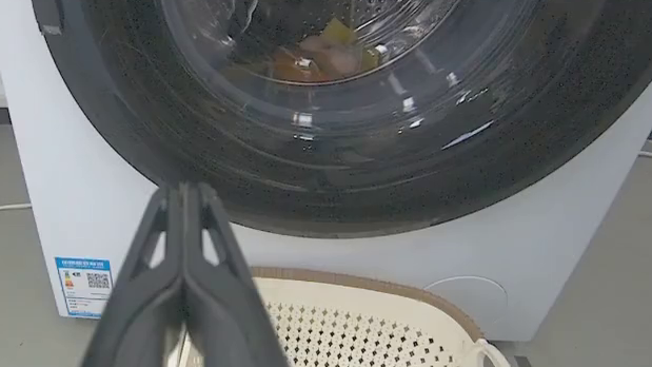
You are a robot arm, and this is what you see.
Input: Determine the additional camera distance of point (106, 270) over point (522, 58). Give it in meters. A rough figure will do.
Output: 0.13
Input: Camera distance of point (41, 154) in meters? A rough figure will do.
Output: 0.49
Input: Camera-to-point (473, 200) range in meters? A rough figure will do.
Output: 0.52
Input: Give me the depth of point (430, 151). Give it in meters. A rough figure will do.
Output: 0.50
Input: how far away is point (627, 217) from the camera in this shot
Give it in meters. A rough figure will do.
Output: 1.04
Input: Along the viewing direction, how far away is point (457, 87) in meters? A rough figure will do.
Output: 0.50
